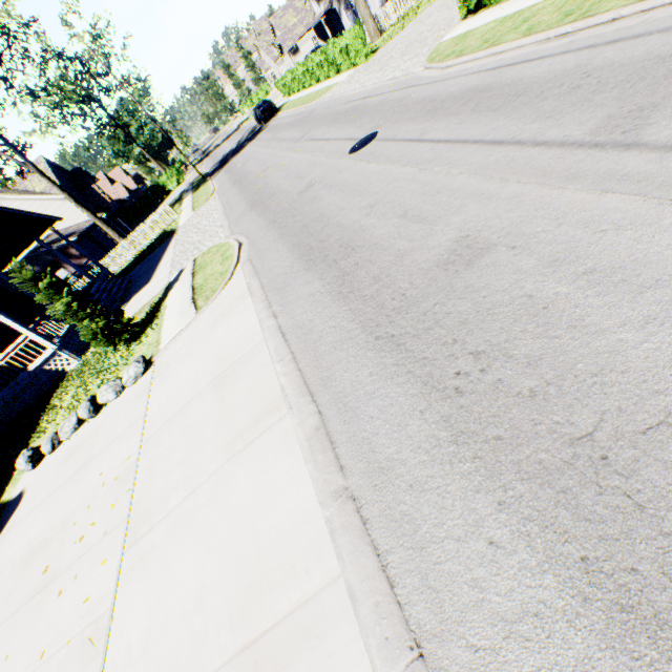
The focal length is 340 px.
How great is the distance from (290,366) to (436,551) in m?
3.32

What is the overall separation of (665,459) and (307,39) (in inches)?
2629

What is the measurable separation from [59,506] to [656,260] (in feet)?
34.1

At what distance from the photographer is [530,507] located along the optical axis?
2.51 metres

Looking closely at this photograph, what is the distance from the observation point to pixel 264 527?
3.70 metres

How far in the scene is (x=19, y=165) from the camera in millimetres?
24266

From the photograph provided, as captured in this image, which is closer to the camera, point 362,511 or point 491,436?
point 491,436

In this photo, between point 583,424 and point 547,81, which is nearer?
point 583,424

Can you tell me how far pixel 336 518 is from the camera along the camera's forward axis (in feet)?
10.9

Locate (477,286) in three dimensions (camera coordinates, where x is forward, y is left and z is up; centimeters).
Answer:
(420, -177, 62)

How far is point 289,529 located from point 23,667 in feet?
15.1

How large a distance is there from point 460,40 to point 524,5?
2092 millimetres

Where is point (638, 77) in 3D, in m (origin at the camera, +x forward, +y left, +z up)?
(5.00, -4.50, 3.85)

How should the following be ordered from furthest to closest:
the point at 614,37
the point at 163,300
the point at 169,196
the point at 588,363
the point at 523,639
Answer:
the point at 169,196, the point at 163,300, the point at 614,37, the point at 588,363, the point at 523,639

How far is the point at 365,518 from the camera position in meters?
3.16

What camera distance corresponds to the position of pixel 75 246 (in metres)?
20.5

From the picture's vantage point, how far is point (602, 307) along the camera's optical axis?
3152 mm

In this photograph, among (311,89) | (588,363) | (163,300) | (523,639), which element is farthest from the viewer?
(311,89)

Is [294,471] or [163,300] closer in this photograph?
[294,471]

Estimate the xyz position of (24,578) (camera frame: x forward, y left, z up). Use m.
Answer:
(5.96, 5.53, -4.30)

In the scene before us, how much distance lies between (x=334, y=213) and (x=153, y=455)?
6561mm

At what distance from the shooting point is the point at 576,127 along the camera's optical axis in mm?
5074

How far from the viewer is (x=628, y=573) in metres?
2.04
